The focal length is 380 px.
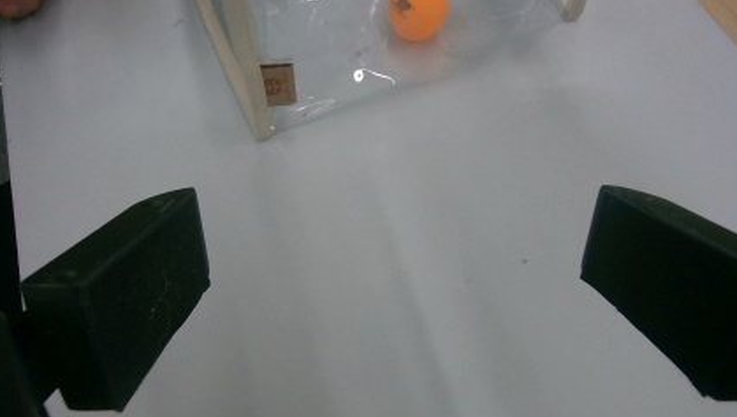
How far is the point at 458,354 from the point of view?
21.1 cm

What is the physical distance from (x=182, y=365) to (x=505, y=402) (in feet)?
0.581

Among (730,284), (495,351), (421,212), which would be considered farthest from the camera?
(421,212)

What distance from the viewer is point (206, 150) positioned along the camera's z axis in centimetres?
25.0

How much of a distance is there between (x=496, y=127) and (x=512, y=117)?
0.046ft

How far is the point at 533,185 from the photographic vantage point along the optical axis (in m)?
0.241

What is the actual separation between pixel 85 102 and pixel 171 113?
0.063 meters

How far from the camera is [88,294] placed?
54 mm

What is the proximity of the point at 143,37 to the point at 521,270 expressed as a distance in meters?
0.308

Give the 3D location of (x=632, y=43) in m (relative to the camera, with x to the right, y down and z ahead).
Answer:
(0.189, -0.119, 0.273)

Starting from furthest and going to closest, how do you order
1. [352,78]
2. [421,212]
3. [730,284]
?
[352,78], [421,212], [730,284]

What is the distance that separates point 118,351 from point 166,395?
179 mm

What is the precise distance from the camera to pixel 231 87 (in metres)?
0.263

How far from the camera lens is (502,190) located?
0.788 feet

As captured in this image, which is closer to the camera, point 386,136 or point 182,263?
point 182,263

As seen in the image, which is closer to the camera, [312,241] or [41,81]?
[312,241]

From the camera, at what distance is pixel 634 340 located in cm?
21.3

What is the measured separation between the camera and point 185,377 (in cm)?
20.8

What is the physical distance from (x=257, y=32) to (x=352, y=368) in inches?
9.46

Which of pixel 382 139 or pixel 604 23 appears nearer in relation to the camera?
pixel 382 139

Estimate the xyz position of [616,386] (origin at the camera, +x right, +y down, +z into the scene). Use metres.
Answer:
(0.134, 0.096, 0.206)

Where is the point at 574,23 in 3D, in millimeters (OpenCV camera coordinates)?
(151, -135, 278)

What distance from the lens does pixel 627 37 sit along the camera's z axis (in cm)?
27.4
